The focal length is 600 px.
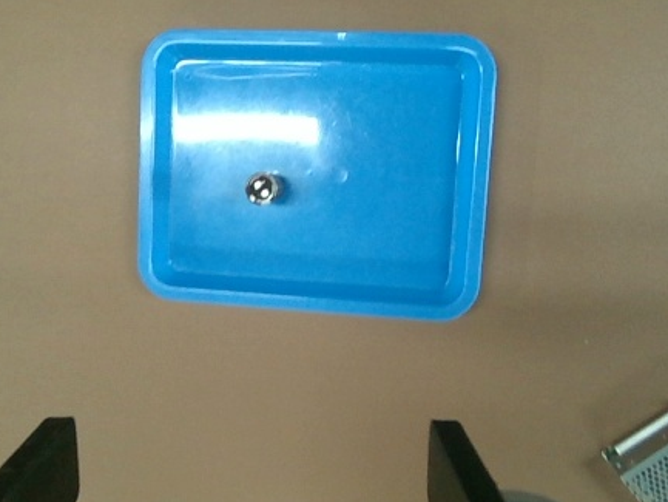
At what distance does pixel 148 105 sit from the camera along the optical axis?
568 mm

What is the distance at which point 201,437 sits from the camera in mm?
641

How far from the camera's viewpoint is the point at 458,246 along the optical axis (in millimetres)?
583

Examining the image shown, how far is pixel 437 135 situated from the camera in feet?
1.91

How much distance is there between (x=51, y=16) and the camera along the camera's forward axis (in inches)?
23.10

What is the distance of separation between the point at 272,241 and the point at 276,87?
0.15 m

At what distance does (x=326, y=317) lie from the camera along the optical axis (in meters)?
0.61

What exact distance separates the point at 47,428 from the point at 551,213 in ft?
1.75

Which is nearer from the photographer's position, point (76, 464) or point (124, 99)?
point (76, 464)

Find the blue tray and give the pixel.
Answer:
[317,292]

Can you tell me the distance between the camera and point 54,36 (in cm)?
59.0

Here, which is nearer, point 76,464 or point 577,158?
point 76,464

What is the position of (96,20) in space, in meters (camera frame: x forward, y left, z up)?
(0.585, 0.243, 0.236)

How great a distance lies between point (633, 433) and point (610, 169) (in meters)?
0.26

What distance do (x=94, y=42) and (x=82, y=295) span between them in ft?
0.87

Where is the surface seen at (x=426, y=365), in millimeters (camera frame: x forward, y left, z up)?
(615, -92, -114)

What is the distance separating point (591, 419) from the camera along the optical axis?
61.3cm

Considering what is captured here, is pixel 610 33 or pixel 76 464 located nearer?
pixel 76 464
